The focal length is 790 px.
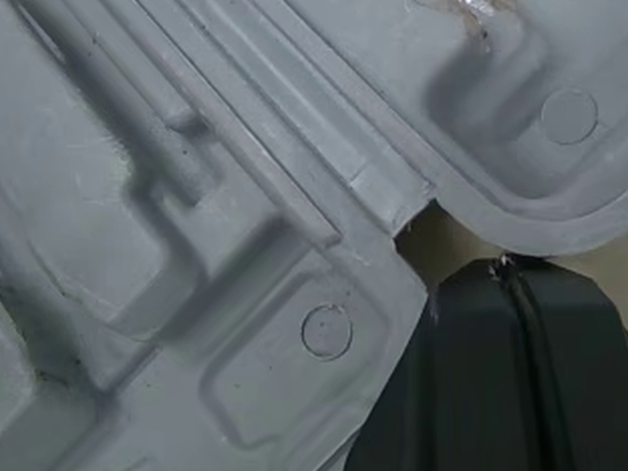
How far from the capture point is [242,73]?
116mm

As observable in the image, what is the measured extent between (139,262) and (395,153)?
0.134ft

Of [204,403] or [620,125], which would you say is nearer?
[620,125]

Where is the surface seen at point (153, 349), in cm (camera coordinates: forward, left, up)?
(12.4, 2.4, -1.7)

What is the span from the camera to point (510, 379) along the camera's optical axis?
0.224ft

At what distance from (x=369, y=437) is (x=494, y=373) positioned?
0.01 metres

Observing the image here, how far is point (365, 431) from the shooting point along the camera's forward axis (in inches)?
2.86

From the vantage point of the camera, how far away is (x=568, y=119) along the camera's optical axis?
0.10m

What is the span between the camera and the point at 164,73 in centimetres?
12.4

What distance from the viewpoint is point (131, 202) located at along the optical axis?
120 millimetres

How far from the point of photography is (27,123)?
5.15 inches

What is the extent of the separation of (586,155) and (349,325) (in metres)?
0.04

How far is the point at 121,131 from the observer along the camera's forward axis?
4.91 inches

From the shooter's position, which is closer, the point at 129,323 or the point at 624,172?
the point at 624,172

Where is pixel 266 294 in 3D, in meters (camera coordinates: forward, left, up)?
(0.117, 0.007, -0.008)

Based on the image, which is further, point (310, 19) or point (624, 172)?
point (310, 19)

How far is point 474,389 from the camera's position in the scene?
0.221 ft

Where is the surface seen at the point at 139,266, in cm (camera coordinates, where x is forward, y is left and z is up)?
(11.8, 2.5, -0.4)

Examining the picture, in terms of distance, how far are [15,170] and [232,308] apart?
42 millimetres

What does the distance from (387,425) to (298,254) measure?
0.05 metres

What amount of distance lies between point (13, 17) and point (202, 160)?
4.5 cm
